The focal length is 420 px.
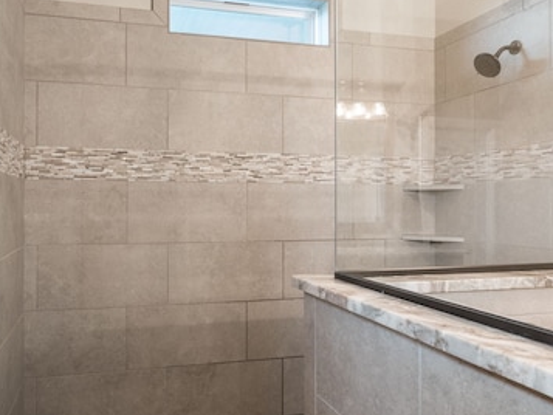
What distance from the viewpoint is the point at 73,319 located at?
170cm

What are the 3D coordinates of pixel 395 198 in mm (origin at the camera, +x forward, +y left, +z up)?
(1901, -486, 38)

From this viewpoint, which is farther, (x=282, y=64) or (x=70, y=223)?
(x=282, y=64)

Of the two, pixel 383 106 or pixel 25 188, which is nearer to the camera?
pixel 25 188

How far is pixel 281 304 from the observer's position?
6.70 feet

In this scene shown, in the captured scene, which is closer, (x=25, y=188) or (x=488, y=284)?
(x=488, y=284)

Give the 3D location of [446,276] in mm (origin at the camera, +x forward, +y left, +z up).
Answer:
(1307, -471, -196)

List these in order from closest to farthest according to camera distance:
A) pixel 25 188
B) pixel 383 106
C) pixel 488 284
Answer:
pixel 488 284, pixel 25 188, pixel 383 106

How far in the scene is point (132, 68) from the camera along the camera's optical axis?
5.84 ft

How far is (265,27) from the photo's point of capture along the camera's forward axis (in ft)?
6.85

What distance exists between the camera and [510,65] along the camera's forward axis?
181 cm

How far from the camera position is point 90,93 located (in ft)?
5.64

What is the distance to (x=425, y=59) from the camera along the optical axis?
207cm

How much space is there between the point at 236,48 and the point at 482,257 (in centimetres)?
133

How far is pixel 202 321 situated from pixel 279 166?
2.65 ft

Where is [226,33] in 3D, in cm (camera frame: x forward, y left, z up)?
(200, 25, 84)

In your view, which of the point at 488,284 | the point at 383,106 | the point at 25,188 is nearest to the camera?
the point at 488,284

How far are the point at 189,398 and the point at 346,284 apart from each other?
1067 mm

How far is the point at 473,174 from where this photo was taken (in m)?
1.92

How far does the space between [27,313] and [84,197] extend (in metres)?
0.54

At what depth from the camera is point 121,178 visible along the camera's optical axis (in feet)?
5.82

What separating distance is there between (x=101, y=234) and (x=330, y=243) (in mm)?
1096

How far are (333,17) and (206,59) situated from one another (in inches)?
25.7
